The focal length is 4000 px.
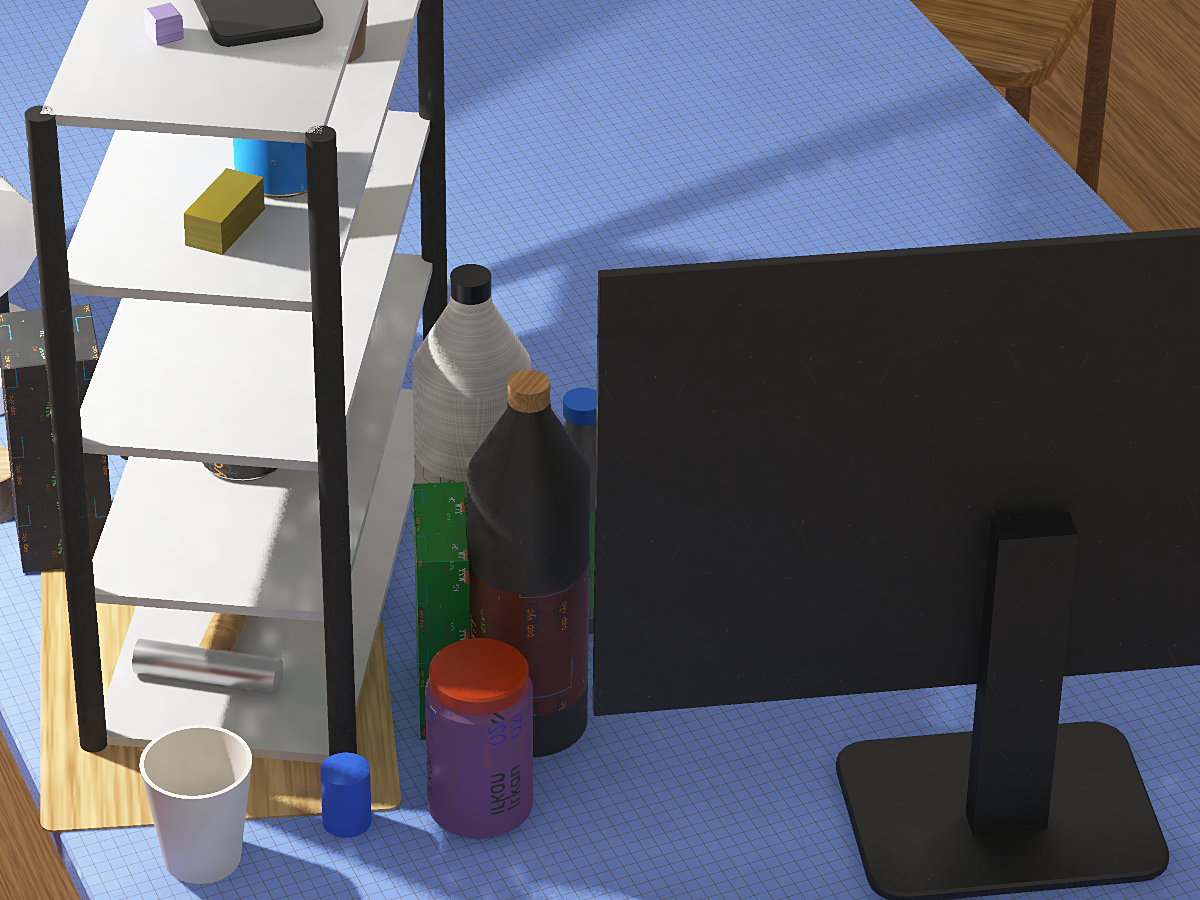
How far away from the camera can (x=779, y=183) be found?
141.44 inches

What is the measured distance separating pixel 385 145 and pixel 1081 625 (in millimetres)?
690

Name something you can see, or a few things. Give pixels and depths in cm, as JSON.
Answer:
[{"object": "bottle", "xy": [534, 555], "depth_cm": 284.8}, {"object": "jar", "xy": [479, 738], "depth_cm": 282.5}]

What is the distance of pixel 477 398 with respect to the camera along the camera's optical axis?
2929 millimetres

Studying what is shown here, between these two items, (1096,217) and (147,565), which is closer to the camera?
(147,565)

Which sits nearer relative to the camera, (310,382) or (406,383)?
(310,382)

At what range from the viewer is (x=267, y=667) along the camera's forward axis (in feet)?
9.796

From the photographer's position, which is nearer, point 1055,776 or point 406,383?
point 1055,776

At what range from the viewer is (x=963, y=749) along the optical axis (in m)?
2.959

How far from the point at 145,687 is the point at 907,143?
1006 millimetres

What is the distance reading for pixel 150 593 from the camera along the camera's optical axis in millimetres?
2880

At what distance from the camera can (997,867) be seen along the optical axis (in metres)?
2.857

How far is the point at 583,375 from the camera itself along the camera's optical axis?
3352 mm

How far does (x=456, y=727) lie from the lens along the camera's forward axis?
282.3cm

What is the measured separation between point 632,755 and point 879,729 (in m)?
0.188

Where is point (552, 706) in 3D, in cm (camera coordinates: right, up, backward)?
(-3.5, -18.8, -293.7)

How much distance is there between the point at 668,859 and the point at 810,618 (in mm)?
226

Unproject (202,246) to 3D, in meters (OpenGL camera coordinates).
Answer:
(-0.273, 0.140, -2.751)
